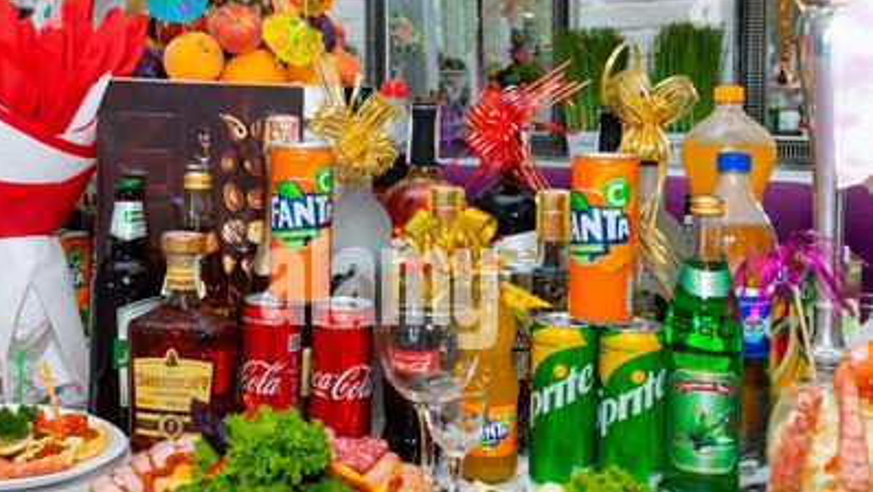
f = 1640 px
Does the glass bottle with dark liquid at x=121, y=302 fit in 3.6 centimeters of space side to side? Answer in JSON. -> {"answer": false}
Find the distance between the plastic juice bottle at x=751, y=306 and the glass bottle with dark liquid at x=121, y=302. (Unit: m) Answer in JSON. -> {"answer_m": 0.591}
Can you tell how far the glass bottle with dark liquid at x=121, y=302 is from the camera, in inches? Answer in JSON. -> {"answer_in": 62.2}
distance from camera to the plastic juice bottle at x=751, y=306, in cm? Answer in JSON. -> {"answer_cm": 140.6}
